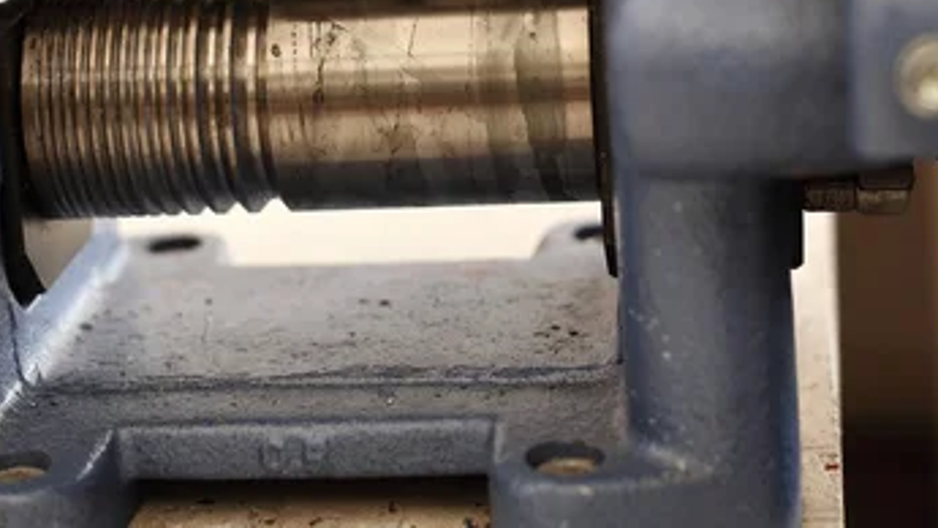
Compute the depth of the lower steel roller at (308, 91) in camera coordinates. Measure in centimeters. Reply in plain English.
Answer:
Relative to the camera, the lower steel roller at (308, 91) sits at a depth of 60.1 centimeters.
